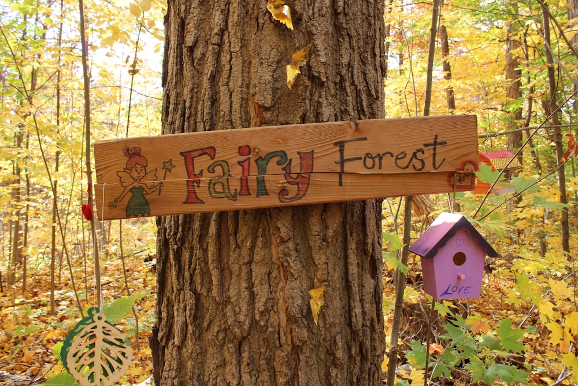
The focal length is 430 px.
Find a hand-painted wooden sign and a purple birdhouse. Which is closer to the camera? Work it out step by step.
Hand-painted wooden sign: pixel (285, 164), depth ≈ 75.2 cm
Purple birdhouse: pixel (452, 258), depth ≈ 85.1 cm
Depths: 75.2 < 85.1
Closer to the camera: hand-painted wooden sign
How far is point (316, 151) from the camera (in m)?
0.753
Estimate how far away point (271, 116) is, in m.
0.781
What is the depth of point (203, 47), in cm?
81.6
